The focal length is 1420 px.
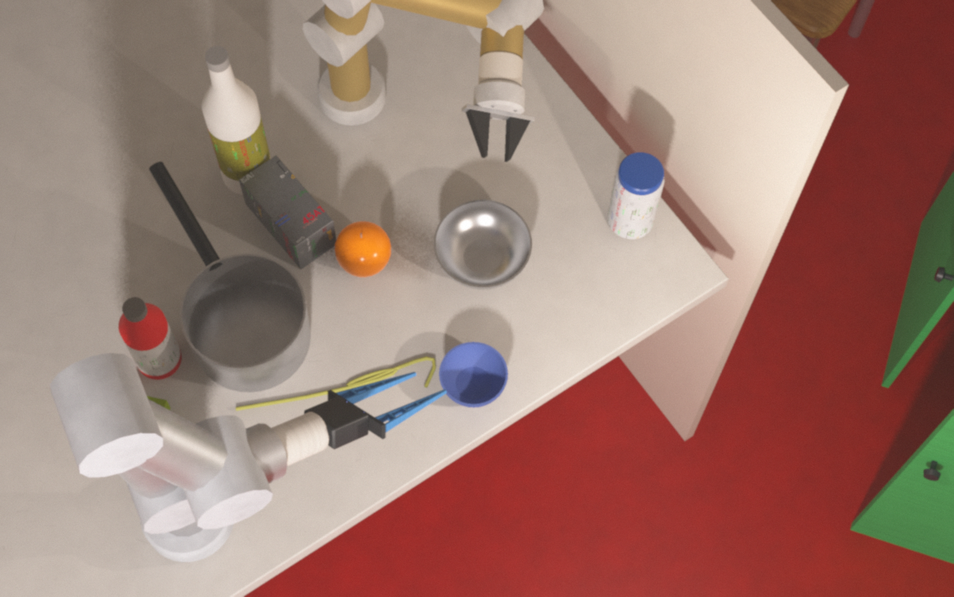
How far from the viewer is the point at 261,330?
6.556 ft

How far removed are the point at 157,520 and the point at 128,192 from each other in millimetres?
596

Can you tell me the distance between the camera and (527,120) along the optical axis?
1.99 metres

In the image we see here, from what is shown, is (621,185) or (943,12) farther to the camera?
(943,12)

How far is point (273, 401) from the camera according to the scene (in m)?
1.95

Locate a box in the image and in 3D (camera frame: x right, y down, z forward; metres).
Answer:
(288,212), at (-0.266, -0.122, 2.000)

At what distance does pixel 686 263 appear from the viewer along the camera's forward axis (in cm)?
205.5

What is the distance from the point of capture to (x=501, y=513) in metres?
2.68

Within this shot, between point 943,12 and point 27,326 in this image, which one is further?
point 943,12

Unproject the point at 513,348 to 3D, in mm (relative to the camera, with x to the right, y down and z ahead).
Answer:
(52, 71, 1995)

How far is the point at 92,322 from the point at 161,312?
180 millimetres

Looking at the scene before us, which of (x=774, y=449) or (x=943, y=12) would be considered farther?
(x=943, y=12)

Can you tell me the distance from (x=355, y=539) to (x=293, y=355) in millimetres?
821

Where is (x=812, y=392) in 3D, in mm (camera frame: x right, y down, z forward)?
(660, 186, 2790)

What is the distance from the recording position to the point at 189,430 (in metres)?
1.56

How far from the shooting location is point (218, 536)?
1841mm

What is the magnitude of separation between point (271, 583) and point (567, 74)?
1.08m

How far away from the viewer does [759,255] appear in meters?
2.04
